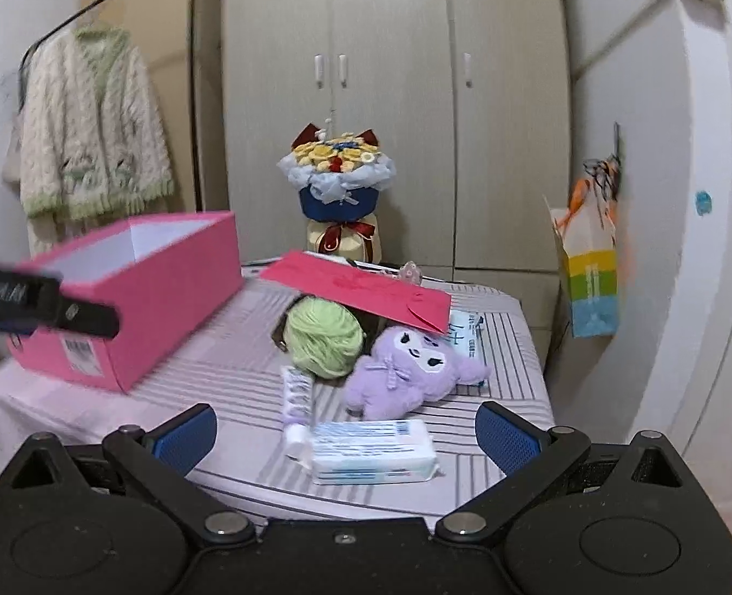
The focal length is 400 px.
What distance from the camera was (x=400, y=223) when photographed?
3.816ft

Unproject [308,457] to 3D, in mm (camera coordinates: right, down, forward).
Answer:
(-35, 99, 236)

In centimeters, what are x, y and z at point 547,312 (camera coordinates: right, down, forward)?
(57.6, 4.1, 119.2)

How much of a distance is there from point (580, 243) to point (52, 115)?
1.367 metres

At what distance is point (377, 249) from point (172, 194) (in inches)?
28.72

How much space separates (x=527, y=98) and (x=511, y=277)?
0.538 m

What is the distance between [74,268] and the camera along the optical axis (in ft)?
1.458

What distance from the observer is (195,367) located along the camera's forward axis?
37.0cm

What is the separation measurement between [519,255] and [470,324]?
826mm

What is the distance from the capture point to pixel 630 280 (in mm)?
655

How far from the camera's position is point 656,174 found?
0.537 m

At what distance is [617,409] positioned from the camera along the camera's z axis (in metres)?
0.661

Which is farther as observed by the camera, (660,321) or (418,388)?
(660,321)

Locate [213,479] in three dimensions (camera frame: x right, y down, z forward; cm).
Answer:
(-9.9, 11.9, 23.1)

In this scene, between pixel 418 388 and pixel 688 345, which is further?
pixel 688 345

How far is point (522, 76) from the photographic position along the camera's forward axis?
956 millimetres

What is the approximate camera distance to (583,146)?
97.6cm

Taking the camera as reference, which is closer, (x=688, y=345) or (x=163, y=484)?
(x=163, y=484)

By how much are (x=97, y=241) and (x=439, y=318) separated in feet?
1.581

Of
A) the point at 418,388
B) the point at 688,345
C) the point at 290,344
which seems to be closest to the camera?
the point at 418,388

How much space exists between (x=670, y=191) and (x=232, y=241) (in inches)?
26.65

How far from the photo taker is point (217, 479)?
232mm

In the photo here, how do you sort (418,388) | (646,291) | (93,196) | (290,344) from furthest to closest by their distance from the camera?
(93,196) → (646,291) → (290,344) → (418,388)
